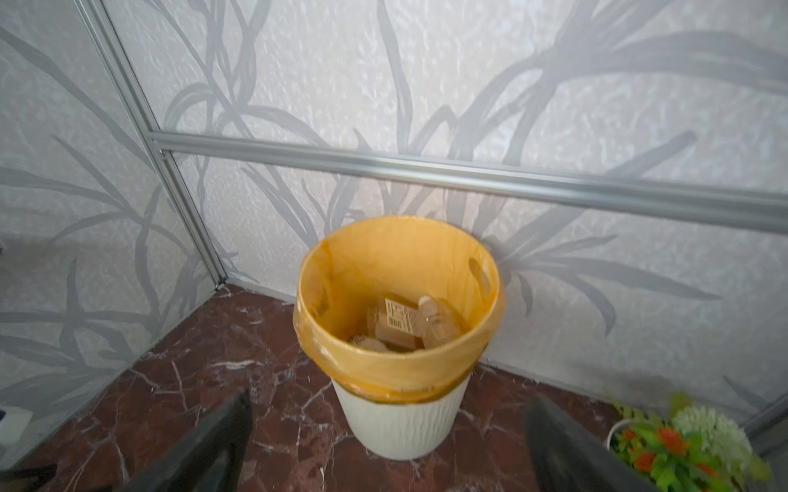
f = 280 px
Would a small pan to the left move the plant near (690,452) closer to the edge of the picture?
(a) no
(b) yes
b
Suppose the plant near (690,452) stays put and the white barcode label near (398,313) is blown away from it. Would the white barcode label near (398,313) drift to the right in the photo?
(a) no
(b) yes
a
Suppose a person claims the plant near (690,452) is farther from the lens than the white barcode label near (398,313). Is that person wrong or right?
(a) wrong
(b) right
a
